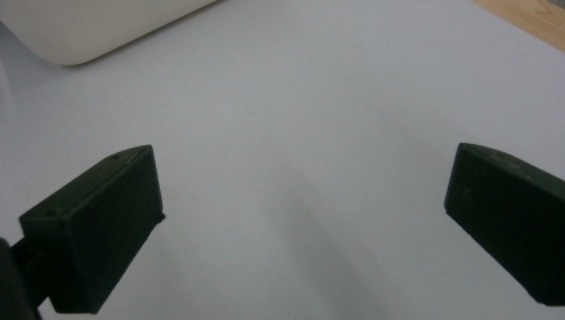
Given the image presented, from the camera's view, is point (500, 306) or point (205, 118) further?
point (205, 118)

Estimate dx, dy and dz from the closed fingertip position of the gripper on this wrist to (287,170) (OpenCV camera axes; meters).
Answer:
(-0.005, 0.001, 0.087)

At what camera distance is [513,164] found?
2.88 inches

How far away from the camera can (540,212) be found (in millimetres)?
64

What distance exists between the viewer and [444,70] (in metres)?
0.242

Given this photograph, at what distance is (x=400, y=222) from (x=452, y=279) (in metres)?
0.041

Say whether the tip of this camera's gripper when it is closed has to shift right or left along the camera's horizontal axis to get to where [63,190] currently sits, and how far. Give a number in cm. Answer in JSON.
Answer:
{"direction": "left", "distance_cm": 5.8}

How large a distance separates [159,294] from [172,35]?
22.4 cm

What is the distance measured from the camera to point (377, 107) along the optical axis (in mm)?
224

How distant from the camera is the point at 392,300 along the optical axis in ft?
0.518

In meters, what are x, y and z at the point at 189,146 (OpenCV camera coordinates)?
(-0.067, -0.010, 0.211)

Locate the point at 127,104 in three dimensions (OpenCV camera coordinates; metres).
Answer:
(-0.124, -0.044, 0.231)

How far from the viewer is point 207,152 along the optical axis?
0.207 metres

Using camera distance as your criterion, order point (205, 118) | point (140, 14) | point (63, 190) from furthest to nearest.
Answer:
point (140, 14) > point (205, 118) > point (63, 190)

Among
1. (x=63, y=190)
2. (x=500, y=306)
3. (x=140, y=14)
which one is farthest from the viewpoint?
(x=140, y=14)

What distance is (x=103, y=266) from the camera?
6.4 centimetres

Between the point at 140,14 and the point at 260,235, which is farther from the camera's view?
the point at 140,14

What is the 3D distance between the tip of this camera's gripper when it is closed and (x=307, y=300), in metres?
0.085

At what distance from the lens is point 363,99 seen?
0.228 m

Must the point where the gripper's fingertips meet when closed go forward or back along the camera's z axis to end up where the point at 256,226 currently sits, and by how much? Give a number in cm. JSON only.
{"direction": "forward", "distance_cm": 6.8}

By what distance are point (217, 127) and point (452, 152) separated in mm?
170

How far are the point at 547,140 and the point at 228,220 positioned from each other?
0.230 m

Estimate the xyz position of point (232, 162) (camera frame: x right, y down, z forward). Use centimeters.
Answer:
(-3.5, 0.2, 20.3)

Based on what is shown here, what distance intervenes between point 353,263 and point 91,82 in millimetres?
251

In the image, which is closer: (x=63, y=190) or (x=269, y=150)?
(x=63, y=190)

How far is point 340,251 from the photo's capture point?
172 mm
